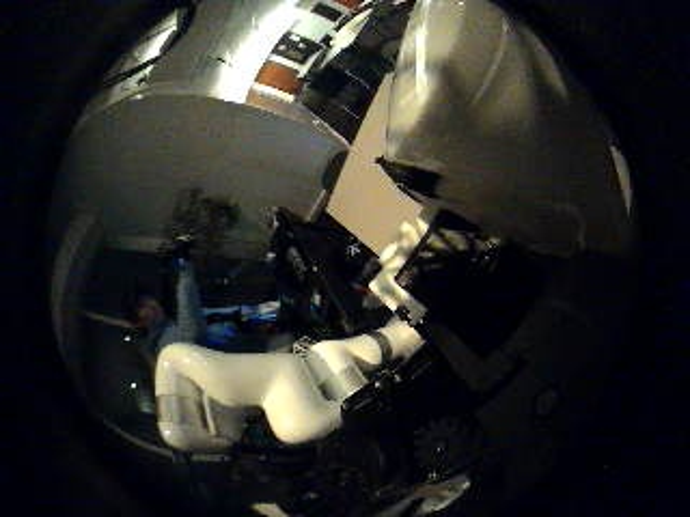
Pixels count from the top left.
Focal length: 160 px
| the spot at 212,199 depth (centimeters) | 151.2 |
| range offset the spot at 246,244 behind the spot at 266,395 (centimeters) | 198.5 |
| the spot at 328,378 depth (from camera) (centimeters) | 25.9 |
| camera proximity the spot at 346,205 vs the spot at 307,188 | spot at 346,205 |
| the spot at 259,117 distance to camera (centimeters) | 118.4 |
